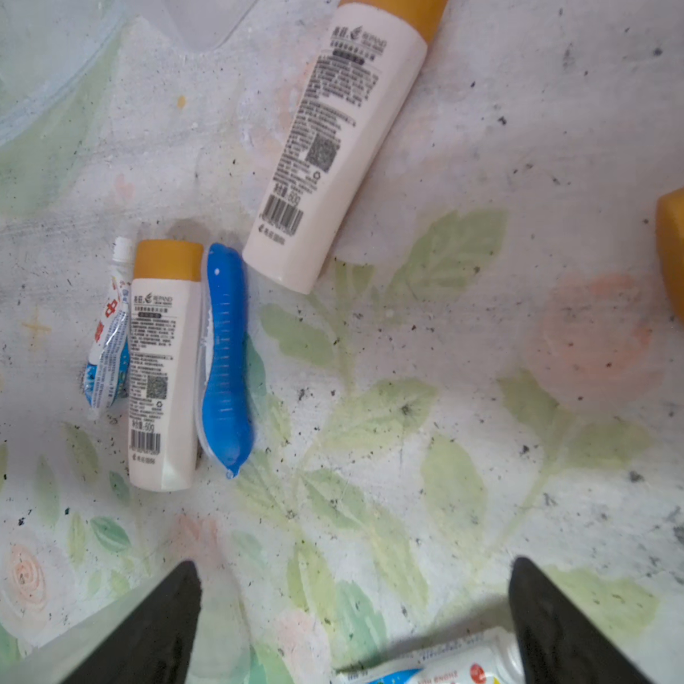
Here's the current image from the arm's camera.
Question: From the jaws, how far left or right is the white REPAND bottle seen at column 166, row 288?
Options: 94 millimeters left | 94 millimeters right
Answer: 94 millimeters left

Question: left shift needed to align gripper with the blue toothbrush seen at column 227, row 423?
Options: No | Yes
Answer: Yes

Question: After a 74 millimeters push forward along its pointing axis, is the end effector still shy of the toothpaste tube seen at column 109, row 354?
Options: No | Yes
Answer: Yes

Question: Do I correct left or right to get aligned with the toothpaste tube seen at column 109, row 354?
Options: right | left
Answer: left

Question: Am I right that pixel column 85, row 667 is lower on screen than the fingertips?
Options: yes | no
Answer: yes

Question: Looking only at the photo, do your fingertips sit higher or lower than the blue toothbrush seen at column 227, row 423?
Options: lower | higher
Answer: lower

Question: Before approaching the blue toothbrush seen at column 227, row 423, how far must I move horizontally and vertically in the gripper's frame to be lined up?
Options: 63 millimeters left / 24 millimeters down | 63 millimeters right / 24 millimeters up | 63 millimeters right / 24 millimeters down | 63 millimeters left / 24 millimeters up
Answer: 63 millimeters left / 24 millimeters down

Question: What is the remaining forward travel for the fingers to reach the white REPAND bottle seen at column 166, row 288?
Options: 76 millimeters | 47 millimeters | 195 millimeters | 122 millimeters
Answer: 122 millimeters

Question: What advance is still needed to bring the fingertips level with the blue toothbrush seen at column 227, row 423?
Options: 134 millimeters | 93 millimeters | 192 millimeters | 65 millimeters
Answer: 93 millimeters

